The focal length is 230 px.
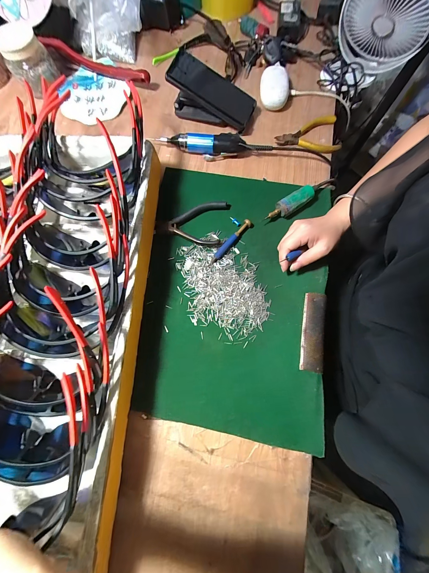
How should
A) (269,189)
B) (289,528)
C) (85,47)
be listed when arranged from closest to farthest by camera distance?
(289,528)
(269,189)
(85,47)

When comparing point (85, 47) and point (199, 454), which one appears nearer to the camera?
point (199, 454)

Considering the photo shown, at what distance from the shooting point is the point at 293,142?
44.9cm

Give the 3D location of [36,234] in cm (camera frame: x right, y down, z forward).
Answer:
(-26.3, -7.6, 34.0)

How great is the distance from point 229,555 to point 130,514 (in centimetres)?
13.5

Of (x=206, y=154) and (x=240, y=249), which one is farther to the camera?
(x=206, y=154)

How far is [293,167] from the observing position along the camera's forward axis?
1.443 feet

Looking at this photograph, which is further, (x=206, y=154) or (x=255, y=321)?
(x=206, y=154)

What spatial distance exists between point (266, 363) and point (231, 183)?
32.3 cm

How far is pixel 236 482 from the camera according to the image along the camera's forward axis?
12.17 inches

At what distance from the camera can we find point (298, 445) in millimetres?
312

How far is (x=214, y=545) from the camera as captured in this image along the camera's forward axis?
11.51 inches

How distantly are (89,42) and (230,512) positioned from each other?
937 millimetres

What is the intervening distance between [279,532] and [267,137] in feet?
2.052

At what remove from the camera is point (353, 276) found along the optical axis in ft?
1.552

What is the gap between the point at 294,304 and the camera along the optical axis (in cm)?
36.6

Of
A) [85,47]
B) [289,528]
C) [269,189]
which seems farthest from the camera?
[85,47]

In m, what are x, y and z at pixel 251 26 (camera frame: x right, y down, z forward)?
(0.086, -0.603, 0.534)

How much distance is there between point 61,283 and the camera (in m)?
0.362

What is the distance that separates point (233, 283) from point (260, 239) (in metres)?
0.093

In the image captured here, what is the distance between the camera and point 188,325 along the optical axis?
36.3 centimetres

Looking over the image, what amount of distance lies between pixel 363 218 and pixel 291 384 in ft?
0.910

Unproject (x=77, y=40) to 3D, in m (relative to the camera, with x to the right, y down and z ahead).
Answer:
(-0.323, -0.577, 0.542)
